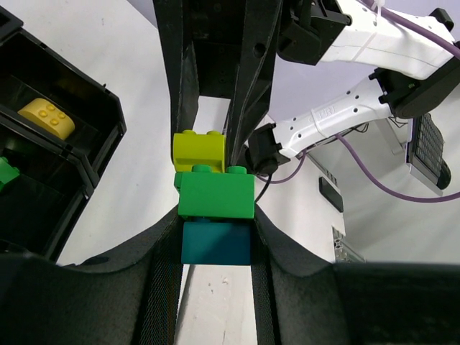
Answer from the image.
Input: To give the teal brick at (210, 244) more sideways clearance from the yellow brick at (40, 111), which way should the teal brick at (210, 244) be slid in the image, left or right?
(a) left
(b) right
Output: (b)
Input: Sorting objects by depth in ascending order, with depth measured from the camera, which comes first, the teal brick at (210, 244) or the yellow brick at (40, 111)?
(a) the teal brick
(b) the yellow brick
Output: (a)
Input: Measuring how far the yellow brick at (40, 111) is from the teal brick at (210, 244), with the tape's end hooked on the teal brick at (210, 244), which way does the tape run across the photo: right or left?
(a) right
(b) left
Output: (b)
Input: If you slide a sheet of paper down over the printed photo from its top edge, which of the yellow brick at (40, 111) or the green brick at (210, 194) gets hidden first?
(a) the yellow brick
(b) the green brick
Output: (a)
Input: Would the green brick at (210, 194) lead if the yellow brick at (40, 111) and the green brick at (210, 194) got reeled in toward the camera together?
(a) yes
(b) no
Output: (a)
